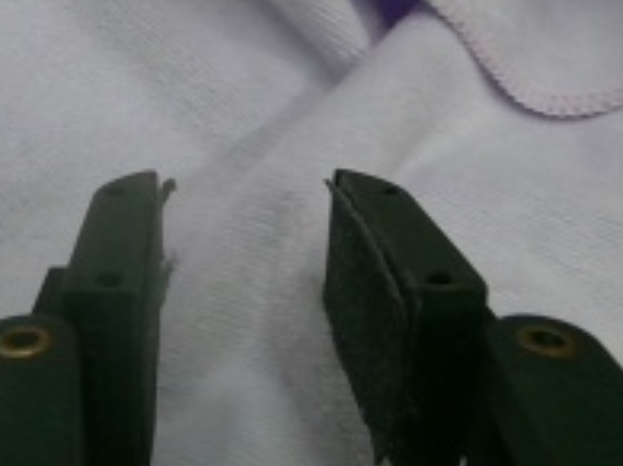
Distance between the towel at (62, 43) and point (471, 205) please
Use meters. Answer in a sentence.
The 3D distance between the towel at (62, 43) and point (471, 205) comes to 0.101 meters.
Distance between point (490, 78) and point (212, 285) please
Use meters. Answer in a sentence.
The 3D distance between point (490, 78) and point (212, 285) comes to 0.104 meters.
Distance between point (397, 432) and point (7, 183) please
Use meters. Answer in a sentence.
The 3D distance between point (397, 432) and point (7, 183) comes to 0.082 meters.
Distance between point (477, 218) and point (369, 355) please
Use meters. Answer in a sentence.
The 3D distance between point (477, 218) and point (369, 355) comes to 0.076 meters.
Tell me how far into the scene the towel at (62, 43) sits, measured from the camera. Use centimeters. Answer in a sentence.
Relative to the camera, the towel at (62, 43) sits at a depth of 15.3 centimeters.
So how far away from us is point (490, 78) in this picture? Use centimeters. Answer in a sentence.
In this image, the depth of point (490, 78) is roughly 18.6 centimeters.
